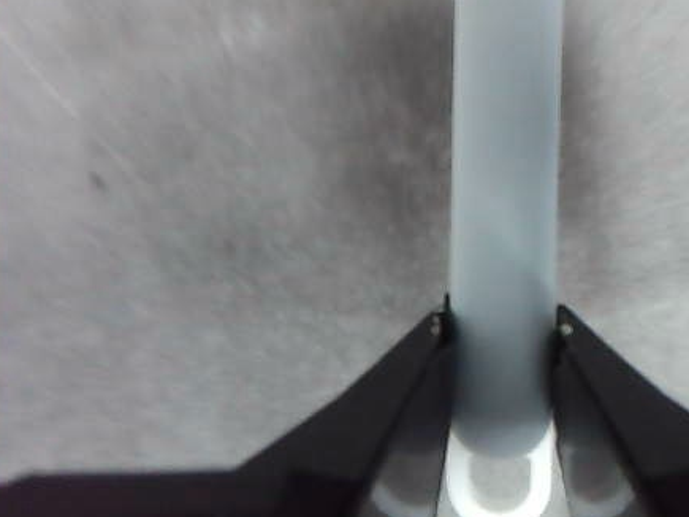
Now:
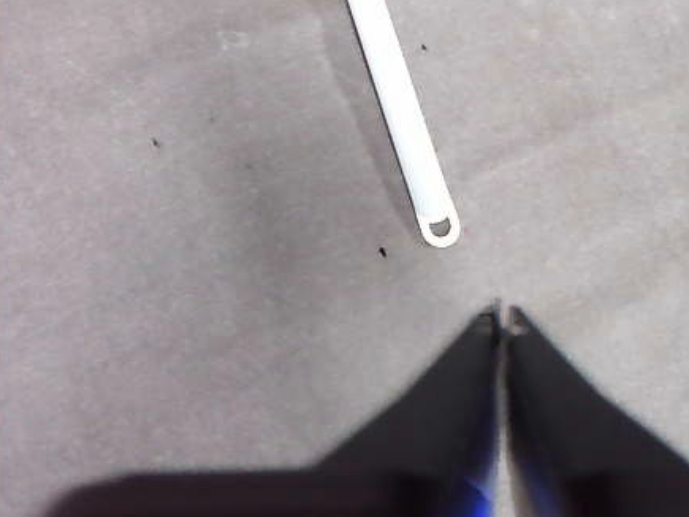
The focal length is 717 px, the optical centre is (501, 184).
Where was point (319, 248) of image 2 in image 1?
[307, 400]
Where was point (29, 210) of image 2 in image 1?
out of view
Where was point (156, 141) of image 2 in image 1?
[97, 180]
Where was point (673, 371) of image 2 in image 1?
out of view
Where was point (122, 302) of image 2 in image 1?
[7, 438]
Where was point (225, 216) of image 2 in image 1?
[177, 324]
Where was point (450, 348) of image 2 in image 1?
on the gripper
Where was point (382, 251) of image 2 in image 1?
hidden
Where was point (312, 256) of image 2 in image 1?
[295, 412]
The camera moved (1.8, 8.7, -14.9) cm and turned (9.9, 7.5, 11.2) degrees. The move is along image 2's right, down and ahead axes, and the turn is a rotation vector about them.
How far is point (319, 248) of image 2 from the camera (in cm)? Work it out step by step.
In image 1: (307, 400)
Lens distortion: small
Corrected for the turn = (307, 400) rotated by (-9.9, -7.5, -11.2) degrees = (248, 606)
Shift in y = 606 - 248 = 358 px
Pixels from centre = 606 - 184 = 422 px
Depth = (focal length · move down - pixels from centre · move ahead) / shift = (717 · 8.7 - 422 · (-14.9)) / 358 = (6237.9 - (-6287.8)) / 358 = 12525.7 / 358 = 35.0 cm
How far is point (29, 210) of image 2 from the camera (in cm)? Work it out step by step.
In image 1: out of view, so can't triangulate
Depth ≈ 33.6 cm
